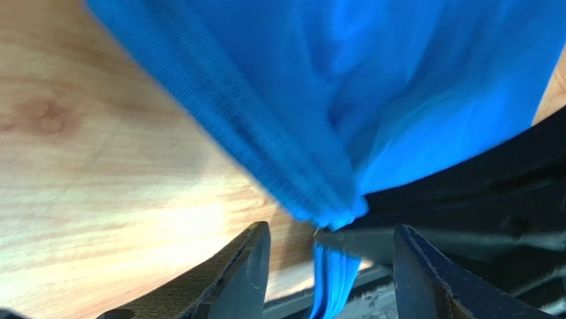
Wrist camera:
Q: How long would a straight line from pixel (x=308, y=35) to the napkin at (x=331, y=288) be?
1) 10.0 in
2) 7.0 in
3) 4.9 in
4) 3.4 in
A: 3)
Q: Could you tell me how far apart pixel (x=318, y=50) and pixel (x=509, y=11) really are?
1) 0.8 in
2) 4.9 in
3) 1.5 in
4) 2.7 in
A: 2)
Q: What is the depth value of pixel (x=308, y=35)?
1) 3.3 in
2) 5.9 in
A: 2)
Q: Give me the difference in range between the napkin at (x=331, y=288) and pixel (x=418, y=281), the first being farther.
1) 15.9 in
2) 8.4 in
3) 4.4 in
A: 3)
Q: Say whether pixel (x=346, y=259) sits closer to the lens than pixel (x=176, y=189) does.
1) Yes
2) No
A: 2)
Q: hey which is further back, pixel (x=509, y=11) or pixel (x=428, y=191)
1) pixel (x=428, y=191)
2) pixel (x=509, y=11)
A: 2)
